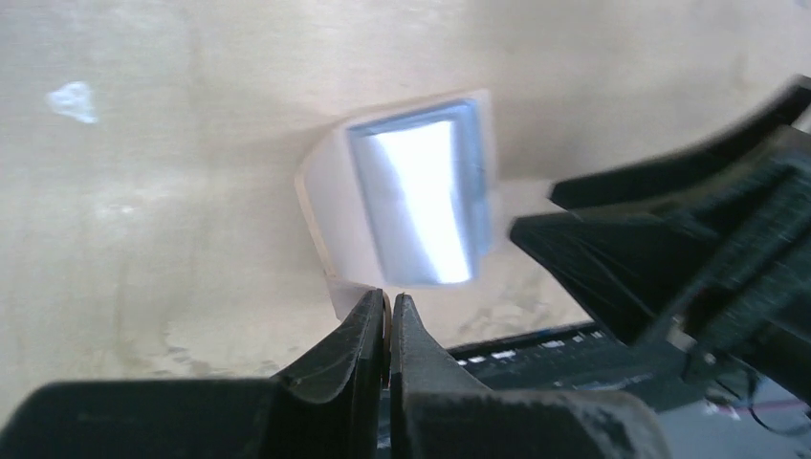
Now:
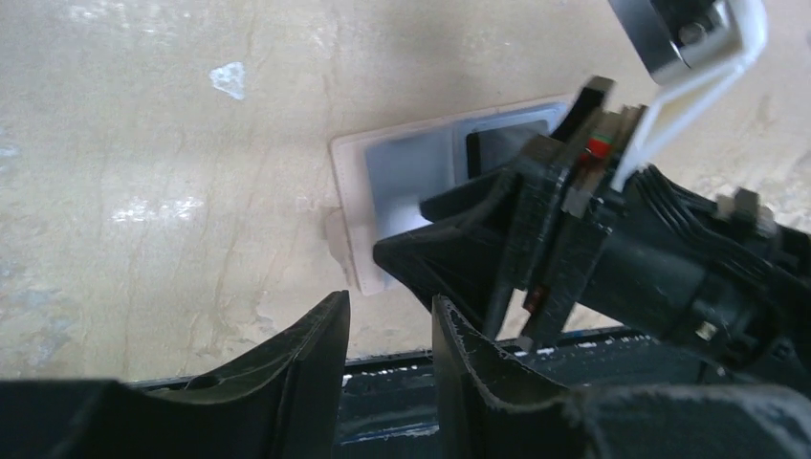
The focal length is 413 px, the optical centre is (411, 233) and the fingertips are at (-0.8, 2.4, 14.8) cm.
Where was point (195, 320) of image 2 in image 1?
[100, 360]
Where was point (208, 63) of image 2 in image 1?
[39, 86]
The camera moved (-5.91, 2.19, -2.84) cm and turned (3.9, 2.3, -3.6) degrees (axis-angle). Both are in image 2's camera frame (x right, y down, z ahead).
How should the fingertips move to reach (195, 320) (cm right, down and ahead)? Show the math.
Same point in image 1: (100, 360)
Lens distortion: small
Without the rotation = (100, 360) rotated by (-3.9, -2.3, 3.6) degrees = (57, 375)
Parallax in x = 57 − 195 = -138 px
Pixels from centre = 57 − 411 = -354 px
Depth = (focal length × move right − pixels from centre × move ahead) / parallax = (413 × (-5.91) − (-354) × (-2.84)) / (-138) = (-2440.83 − 1005.36) / (-138) = -3446.19 / (-138) = 25.0 cm
Right of the camera ≈ -13.3 cm
Down from the camera ≈ 5.4 cm
Offset = (right, down, depth) − fingertips = (-13.3, 5.4, 25.0) − (-0.8, 2.4, 14.8) = (-12.5, 3.0, 10.2) cm
Would closing now pinch that exact spot? no
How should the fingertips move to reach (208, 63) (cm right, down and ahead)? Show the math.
Same point in image 1: (39, 86)
Lens distortion: small
Without the rotation = (39, 86) rotated by (-3.9, -2.3, 3.6) degrees = (27, 89)
Parallax in x = 27 − 208 = -181 px
Pixels from centre = 27 − 411 = -384 px
Depth = (focal length × move right − pixels from centre × move ahead) / parallax = (413 × (-5.91) − (-384) × (-2.84)) / (-181) = (-2440.83 − 1090.56) / (-181) = -3531.39 / (-181) = 19.5 cm
Right of the camera ≈ -9.8 cm
Down from the camera ≈ -8.1 cm
Offset = (right, down, depth) − fingertips = (-9.8, -8.1, 19.5) − (-0.8, 2.4, 14.8) = (-9.0, -10.5, 4.7) cm
Would closing now pinch that exact spot? no
